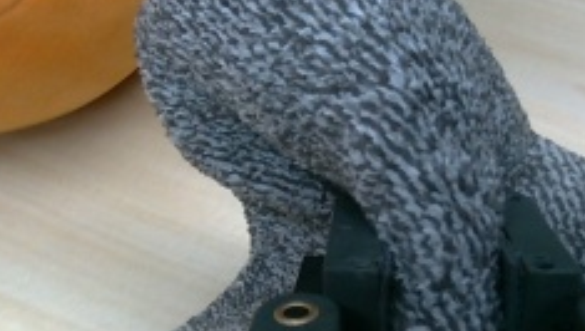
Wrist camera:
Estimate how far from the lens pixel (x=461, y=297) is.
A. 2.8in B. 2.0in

A. 2.8in

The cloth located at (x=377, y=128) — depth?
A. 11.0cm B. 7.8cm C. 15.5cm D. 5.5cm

B. 7.8cm

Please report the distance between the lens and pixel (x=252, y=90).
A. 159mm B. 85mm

B. 85mm

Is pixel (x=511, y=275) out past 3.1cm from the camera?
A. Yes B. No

A. Yes

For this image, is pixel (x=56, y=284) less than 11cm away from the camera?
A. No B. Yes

A. No

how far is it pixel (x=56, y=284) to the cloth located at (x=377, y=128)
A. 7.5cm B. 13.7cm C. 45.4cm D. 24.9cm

B. 13.7cm

